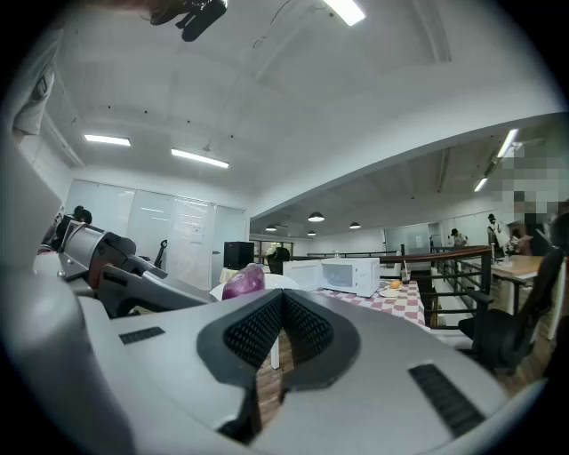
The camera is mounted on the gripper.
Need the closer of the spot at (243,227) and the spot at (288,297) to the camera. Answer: The spot at (288,297).
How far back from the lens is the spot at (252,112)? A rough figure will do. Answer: Approximately 218cm.
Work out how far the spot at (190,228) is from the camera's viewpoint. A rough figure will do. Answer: Approximately 311cm.
